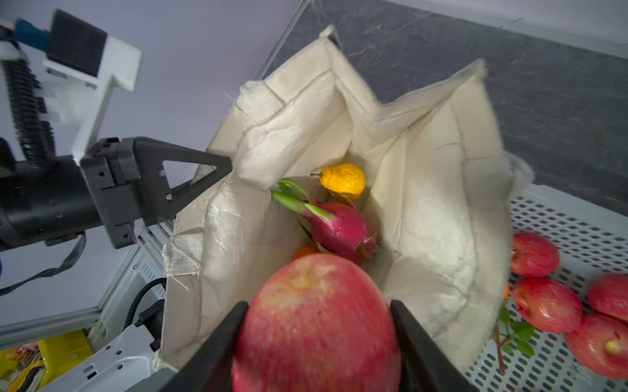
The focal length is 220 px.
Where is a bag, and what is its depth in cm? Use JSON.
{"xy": [308, 120], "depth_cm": 23.9}
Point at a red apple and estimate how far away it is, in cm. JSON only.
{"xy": [317, 340], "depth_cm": 6.4}
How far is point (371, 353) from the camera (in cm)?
6.5
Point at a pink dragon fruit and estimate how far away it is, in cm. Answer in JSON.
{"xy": [341, 233], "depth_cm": 32.4}
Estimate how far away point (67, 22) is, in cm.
13.9
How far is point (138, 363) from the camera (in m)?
0.303
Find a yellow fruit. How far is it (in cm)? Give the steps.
Pixel: (343, 180)
Edges: (330, 191), (353, 164)
Span in pixels = √((353 − 330)² + (191 − 164)²) = 35 px
True span ≈ 6.2 cm
Distance = focal length × true span ÷ span in pixels = 220 × 6.2 ÷ 35 = 39.0 cm
